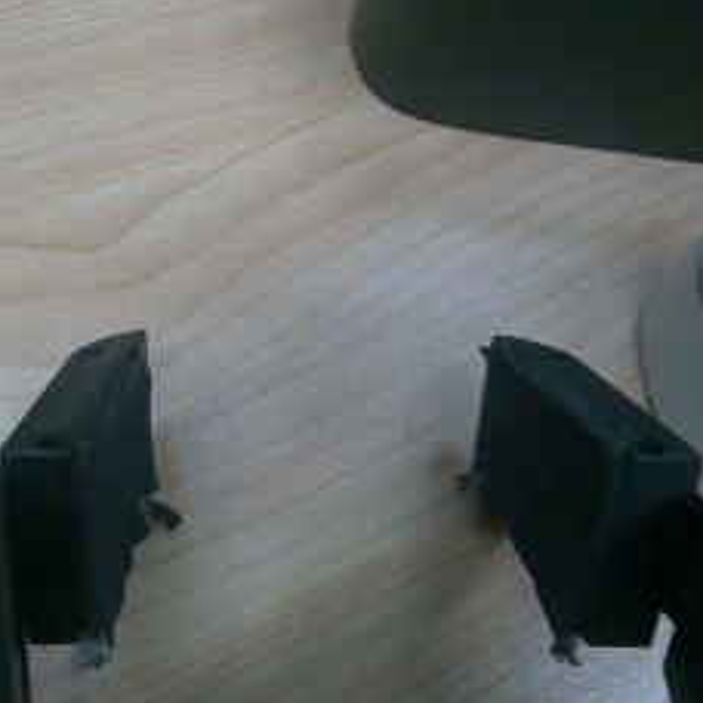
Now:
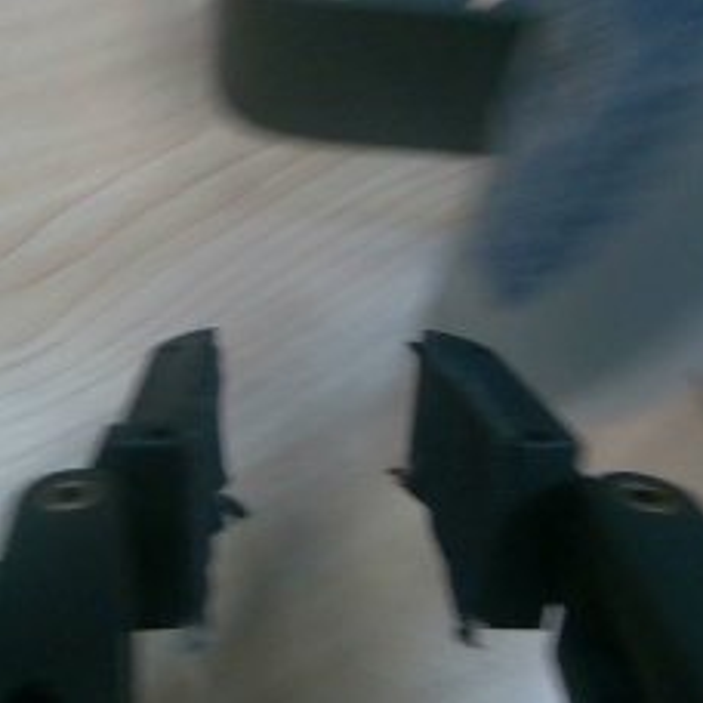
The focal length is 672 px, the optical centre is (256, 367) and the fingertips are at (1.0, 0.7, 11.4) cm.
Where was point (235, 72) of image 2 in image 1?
[365, 44]
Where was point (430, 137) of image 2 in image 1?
[608, 136]
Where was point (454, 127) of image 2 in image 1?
[636, 125]
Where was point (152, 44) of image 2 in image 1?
[282, 4]
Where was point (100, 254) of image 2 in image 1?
[226, 246]
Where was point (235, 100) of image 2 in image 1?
[366, 77]
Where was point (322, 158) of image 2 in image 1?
[488, 149]
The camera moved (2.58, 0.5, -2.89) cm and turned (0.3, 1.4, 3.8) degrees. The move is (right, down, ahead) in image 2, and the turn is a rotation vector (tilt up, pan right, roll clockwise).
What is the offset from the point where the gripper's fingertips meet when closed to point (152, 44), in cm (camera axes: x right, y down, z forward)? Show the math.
In image 1: (282, 4)
Lens distortion: small
Corrected for the turn = (282, 4) rotated by (-0.3, -1.4, -3.8) degrees = (242, 8)
Shift in x = 242 - 152 = 90 px
Pixels from centre = 242 - 256 = -14 px
Depth = (focal length * move right - pixels from centre * move ahead) / shift = (672 * 2.58 - (-14) * (-2.89)) / 90 = (1733.76 - 40.46) / 90 = 1693.3 / 90 = 18.8 cm
Right of the camera = (x - centre x) * depth / focal length = (152 - 256) * 18.8 / 672 = -2.9 cm
Down from the camera = (y - centre y) * depth / focal length = (44 - 367) * 18.8 / 672 = -9.0 cm
From the fingertips = (right, down, depth) - fingertips = (-2.9, -9.0, 18.8) - (1.0, 0.7, 11.4) = (-3.9, -9.7, 7.4) cm
Between the fingers? no
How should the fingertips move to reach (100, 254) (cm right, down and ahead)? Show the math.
In image 1: (226, 246)
Lens distortion: small
Corrected for the turn = (226, 246) rotated by (-0.3, -1.4, -3.8) degrees = (202, 252)
Shift in x = 202 - 100 = 102 px
Pixels from centre = 202 - 256 = -54 px
Depth = (focal length * move right - pixels from centre * move ahead) / shift = (672 * 2.58 - (-54) * (-2.89)) / 102 = (1733.76 - 156.06) / 102 = 1577.7 / 102 = 15.5 cm
Right of the camera = (x - centre x) * depth / focal length = (100 - 256) * 15.5 / 672 = -3.6 cm
Down from the camera = (y - centre y) * depth / focal length = (254 - 367) * 15.5 / 672 = -2.6 cm
From the fingertips = (right, down, depth) - fingertips = (-3.6, -2.6, 15.5) - (1.0, 0.7, 11.4) = (-4.6, -3.3, 4.1) cm
Between the fingers? no
